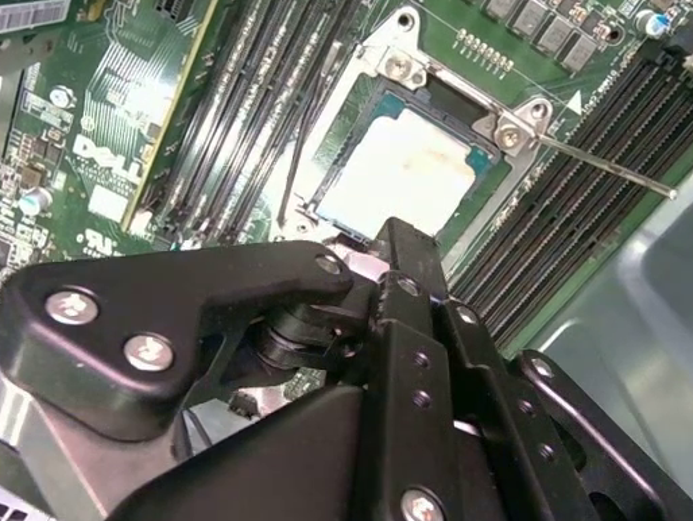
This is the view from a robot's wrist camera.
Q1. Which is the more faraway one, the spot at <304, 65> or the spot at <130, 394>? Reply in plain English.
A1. Checking the spot at <304, 65> against the spot at <130, 394>, the farther from the camera turns out to be the spot at <304, 65>.

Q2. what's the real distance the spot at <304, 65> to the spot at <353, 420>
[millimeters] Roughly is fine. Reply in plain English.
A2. distance from the spot at <304, 65> to the spot at <353, 420> is roughly 142mm

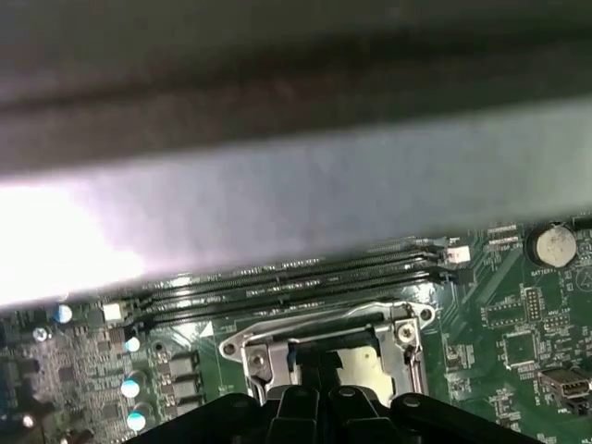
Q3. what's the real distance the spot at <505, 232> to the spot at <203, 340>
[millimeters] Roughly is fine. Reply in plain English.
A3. distance from the spot at <505, 232> to the spot at <203, 340> is roughly 156mm

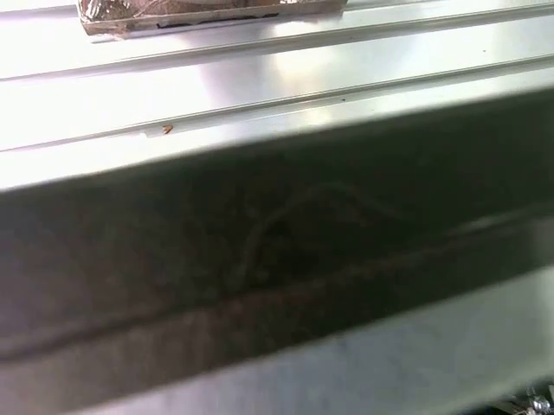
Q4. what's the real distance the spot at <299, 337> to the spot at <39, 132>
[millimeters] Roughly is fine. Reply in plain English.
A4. distance from the spot at <299, 337> to the spot at <39, 132> is roughly 174mm

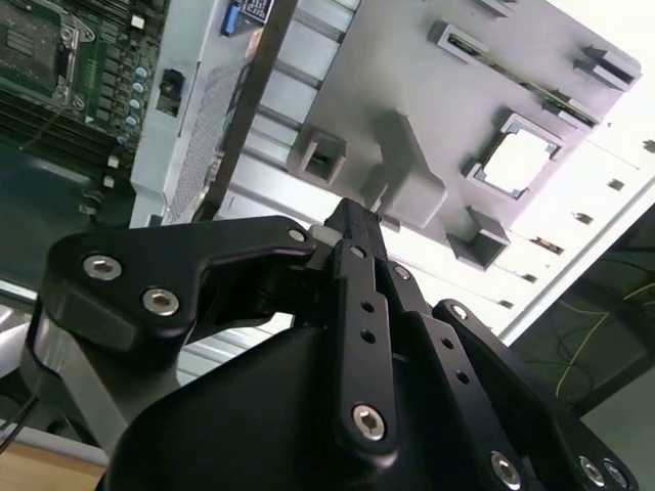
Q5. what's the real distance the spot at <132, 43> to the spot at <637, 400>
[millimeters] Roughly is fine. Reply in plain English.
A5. distance from the spot at <132, 43> to the spot at <637, 400> is roughly 2081mm

